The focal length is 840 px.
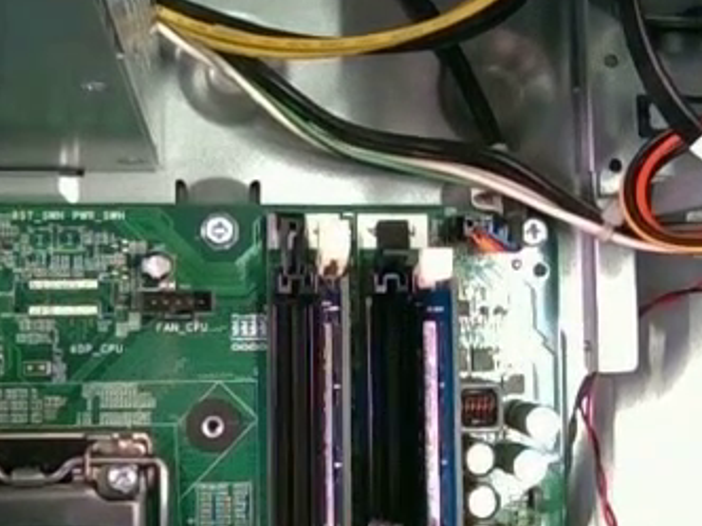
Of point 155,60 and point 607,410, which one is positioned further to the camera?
point 607,410

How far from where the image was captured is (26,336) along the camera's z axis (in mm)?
178

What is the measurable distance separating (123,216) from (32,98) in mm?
63

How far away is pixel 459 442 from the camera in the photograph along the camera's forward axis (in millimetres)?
176

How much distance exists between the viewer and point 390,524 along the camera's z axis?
177 mm

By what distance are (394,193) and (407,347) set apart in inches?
1.60

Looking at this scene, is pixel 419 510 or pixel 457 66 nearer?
pixel 419 510

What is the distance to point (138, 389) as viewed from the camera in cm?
18.2

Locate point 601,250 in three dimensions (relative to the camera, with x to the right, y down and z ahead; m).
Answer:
(0.060, -0.003, 0.207)

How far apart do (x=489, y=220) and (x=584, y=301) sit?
0.113 ft

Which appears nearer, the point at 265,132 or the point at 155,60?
the point at 155,60

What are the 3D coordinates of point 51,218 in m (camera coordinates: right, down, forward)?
(-0.066, -0.010, 0.181)

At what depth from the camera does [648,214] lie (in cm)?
18.2

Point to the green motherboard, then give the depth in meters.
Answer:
[30, 345], 0.179 meters

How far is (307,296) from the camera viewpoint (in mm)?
185

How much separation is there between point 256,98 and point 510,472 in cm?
9.9

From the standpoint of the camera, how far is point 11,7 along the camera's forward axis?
0.09 m

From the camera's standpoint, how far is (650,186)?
0.18m

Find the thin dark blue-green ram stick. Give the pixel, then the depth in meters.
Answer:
(436, 429), 0.174 meters
